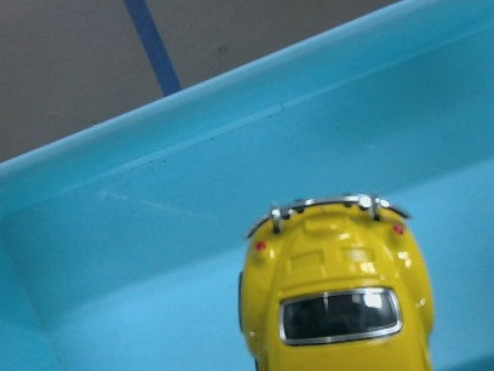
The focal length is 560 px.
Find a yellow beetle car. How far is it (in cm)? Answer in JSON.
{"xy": [337, 297], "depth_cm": 12.3}
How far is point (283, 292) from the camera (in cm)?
12.5
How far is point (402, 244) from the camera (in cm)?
13.6
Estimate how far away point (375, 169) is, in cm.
27.8
